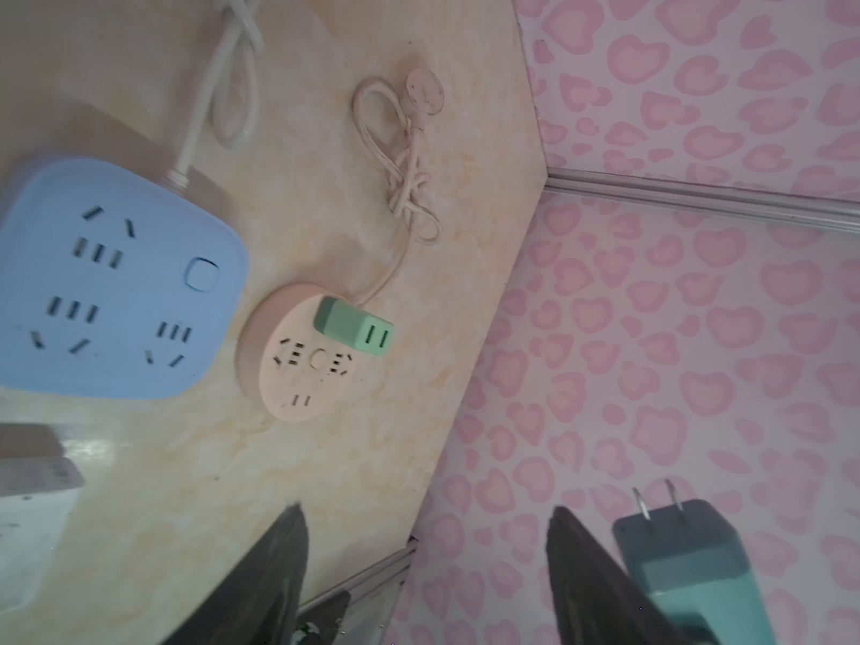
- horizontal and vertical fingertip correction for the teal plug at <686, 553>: 99 mm to the right, 45 mm down.
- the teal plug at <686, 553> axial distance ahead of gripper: 22 mm.
